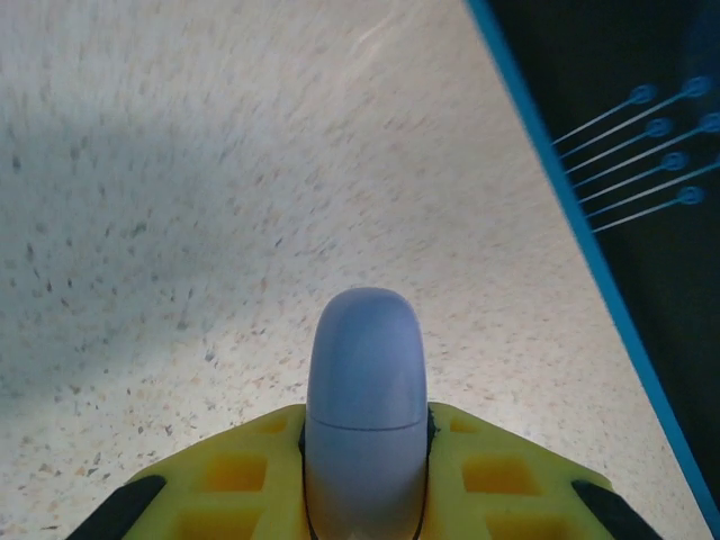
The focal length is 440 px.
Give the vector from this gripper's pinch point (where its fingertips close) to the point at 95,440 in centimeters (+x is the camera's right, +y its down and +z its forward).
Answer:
(-9.3, 2.5, 5.8)

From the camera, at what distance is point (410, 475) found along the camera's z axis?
0.241ft

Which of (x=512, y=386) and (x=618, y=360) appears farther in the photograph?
(x=618, y=360)

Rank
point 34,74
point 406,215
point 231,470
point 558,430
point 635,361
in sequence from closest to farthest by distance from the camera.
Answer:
point 231,470 → point 34,74 → point 406,215 → point 558,430 → point 635,361

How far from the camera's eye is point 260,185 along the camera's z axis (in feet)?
0.745

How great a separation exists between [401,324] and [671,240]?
478 millimetres

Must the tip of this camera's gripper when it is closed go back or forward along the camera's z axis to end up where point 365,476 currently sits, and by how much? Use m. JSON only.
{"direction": "back", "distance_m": 0.022}

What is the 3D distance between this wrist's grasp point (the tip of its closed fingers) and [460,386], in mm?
192

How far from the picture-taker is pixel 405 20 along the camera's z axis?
0.371m

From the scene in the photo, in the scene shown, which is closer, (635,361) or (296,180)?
(296,180)

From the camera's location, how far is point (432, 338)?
269 mm

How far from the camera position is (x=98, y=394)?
0.510 ft

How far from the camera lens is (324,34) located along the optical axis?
0.298 meters

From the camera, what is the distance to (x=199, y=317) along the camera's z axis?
18.6 centimetres

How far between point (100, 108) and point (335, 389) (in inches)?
7.18

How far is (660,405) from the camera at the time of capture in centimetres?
45.3

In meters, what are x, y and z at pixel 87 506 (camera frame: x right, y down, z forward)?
(-0.091, 0.079, 0.144)

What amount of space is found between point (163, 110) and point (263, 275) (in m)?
0.091

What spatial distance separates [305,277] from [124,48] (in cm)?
13.8

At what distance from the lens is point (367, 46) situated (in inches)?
12.77

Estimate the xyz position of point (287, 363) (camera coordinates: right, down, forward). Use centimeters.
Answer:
(-3.4, 4.4, 20.5)

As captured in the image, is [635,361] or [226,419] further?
[635,361]

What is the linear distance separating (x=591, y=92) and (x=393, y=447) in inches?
19.85

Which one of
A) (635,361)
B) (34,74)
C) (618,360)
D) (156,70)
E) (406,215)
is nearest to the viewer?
(34,74)

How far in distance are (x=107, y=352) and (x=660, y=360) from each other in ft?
1.741

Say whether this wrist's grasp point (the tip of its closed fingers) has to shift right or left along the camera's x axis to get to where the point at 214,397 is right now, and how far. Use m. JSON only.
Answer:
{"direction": "left", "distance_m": 0.061}

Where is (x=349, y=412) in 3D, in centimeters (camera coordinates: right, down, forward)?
(-0.2, 2.3, 7.2)
